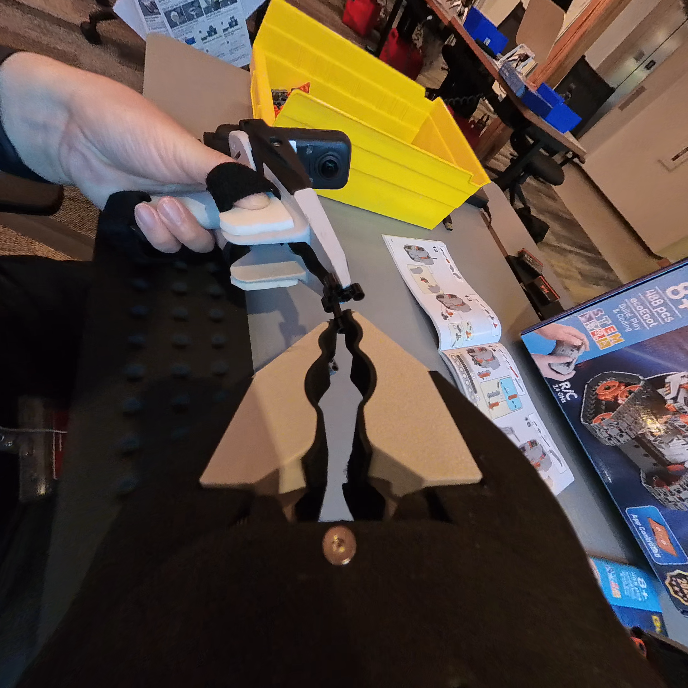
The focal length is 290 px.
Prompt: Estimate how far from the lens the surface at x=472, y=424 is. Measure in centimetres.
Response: 7.8 cm.

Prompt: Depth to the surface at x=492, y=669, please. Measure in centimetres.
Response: 3.8 cm.

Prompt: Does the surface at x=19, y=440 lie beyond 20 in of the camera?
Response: No.

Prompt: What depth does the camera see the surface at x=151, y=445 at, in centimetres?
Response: 16.1 cm.

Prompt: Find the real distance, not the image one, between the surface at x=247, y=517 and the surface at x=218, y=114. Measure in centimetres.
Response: 46.2 cm.

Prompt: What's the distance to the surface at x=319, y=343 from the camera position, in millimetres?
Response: 112 mm.

